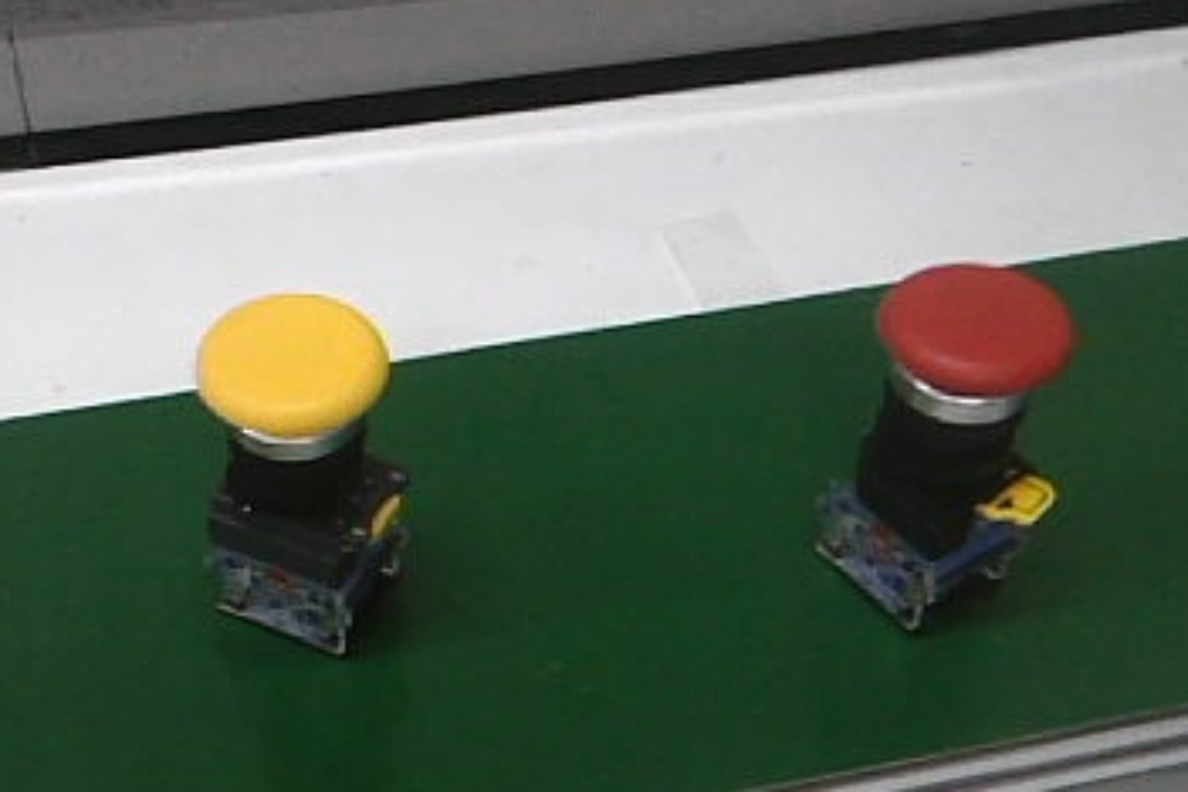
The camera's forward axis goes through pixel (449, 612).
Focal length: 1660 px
Using a camera-centered coordinate system with x forward, y left, z up, where is the yellow button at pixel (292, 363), in millimeters? -> 324, 31, 48
